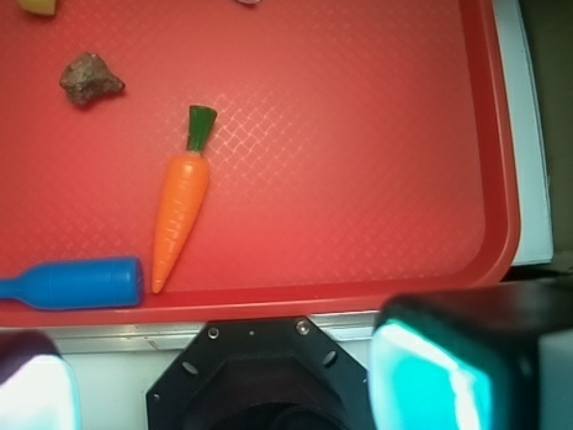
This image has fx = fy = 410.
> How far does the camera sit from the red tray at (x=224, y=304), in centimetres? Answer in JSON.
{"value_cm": 26.7}
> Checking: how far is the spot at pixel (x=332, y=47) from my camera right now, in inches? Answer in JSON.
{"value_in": 12.3}
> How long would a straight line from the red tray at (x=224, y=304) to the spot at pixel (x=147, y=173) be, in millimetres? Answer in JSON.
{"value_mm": 109}
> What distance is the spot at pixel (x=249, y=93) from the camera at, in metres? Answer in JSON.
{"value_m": 0.303}
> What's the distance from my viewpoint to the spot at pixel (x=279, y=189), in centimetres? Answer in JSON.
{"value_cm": 29.9}
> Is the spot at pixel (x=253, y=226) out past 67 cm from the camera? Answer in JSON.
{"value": false}
